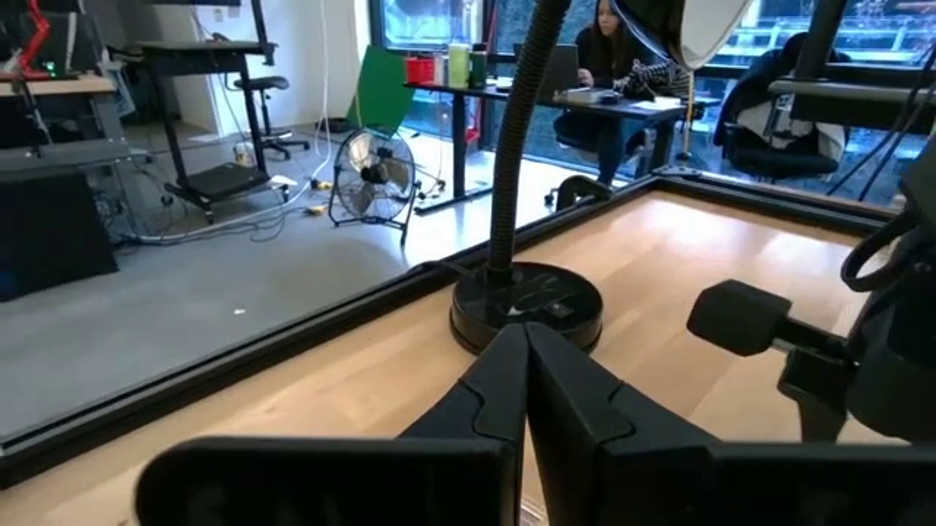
Please find the distance between the black desk lamp at pixel (512, 292) and the gripper's fingertips. (in cm)
=> 28.3
